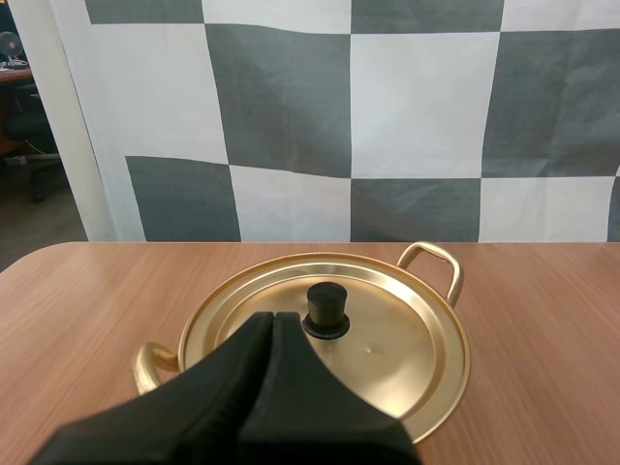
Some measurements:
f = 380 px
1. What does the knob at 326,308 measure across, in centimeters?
2.1 cm
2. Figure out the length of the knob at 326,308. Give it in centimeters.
3.4 cm
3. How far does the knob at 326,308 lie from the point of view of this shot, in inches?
8.6 in
